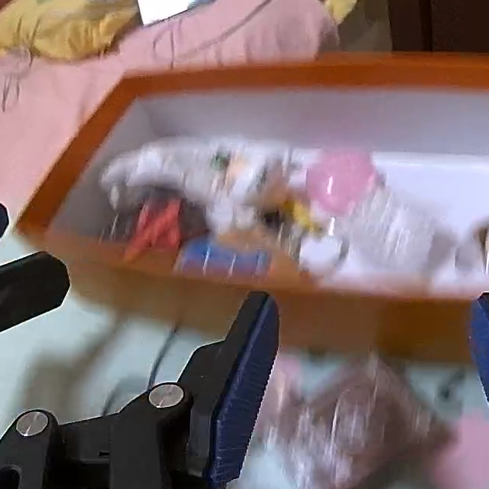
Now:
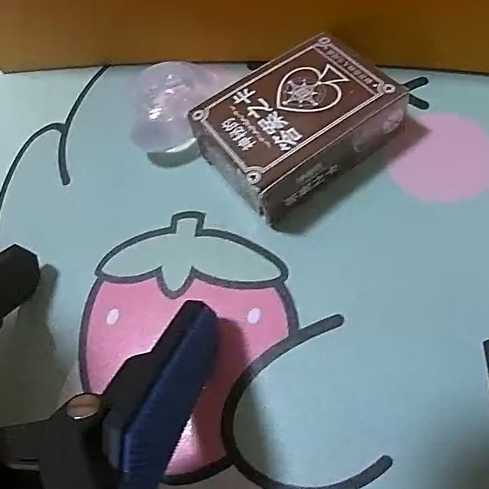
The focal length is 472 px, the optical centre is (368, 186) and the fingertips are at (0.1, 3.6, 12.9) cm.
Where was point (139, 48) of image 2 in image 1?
[208, 315]
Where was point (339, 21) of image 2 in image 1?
[387, 330]
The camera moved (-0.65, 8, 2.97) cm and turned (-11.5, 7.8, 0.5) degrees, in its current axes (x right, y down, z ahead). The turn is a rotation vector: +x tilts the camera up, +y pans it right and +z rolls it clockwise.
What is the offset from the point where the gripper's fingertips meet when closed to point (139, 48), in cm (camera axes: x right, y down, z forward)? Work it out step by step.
Same point in image 1: (208, 315)
Lens distortion: too large to triangulate
Depth by eye ~ 17.0 cm
Right of the camera ~ -9.3 cm
Down from the camera ~ -5.6 cm
From the fingertips = (right, down, depth) - fingertips = (-9.3, -5.6, 17.0) - (0.1, 3.6, 12.9) = (-9.4, -9.2, 4.1) cm
Would the fingertips close on that exact spot? no
